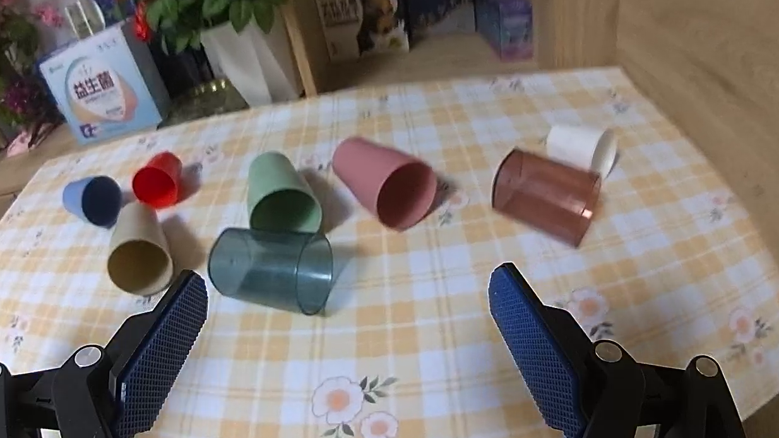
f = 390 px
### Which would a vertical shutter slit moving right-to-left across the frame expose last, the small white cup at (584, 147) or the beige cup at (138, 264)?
the beige cup

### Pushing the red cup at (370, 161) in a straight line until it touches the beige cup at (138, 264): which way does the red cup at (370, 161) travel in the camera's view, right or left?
left

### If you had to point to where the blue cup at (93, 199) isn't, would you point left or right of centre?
right

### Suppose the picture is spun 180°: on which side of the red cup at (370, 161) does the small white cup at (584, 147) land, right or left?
left

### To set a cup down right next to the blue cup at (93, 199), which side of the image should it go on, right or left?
left

